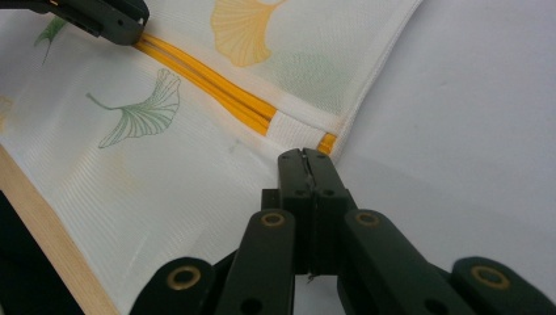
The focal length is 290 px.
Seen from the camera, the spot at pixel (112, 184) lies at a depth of 15.3 cm.
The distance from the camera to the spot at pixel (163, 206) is 13.9 cm.
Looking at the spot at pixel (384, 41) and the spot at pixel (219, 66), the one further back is the spot at pixel (219, 66).
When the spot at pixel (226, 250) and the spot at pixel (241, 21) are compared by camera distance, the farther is the spot at pixel (241, 21).
